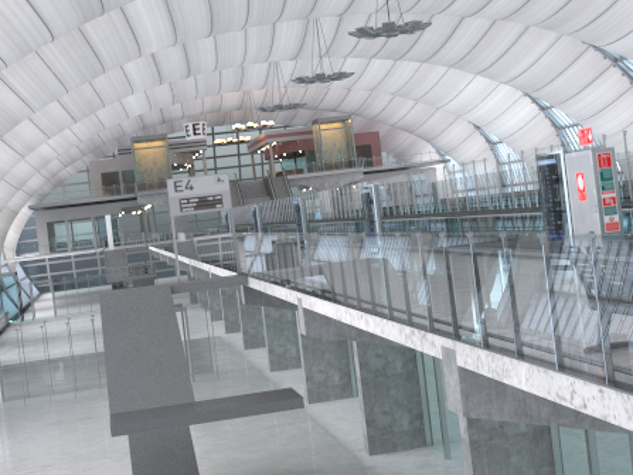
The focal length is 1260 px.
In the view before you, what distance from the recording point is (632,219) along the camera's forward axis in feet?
63.0

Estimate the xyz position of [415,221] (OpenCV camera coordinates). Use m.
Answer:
(2.61, -0.41, 32.92)

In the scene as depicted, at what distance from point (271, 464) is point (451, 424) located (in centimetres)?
518

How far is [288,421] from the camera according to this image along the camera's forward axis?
3899cm

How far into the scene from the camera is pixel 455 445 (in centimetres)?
3024

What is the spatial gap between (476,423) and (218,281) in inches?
381

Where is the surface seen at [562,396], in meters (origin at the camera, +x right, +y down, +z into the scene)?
(1.87, 1.20, 9.49)

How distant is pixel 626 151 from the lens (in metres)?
22.7

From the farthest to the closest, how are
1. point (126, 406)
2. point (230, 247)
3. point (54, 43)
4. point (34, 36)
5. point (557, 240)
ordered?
point (54, 43) → point (34, 36) → point (230, 247) → point (126, 406) → point (557, 240)

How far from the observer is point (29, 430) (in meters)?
43.9

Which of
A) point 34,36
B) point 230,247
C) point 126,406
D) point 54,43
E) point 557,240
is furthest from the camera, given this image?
point 54,43

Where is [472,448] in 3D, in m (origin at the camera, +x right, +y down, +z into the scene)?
(2.84, 3.83, 22.84)

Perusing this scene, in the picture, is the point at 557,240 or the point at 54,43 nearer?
the point at 557,240

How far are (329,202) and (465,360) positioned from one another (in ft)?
138

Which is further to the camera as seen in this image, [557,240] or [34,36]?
[34,36]

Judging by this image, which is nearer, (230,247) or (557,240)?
(557,240)

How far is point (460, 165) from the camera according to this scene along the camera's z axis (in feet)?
110

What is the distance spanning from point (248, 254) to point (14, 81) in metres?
34.8

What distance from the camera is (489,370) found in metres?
11.4

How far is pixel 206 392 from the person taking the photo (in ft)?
158

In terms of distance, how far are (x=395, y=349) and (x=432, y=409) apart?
186cm

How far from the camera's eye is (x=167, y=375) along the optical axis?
26.3m

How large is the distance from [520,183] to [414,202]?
10259mm
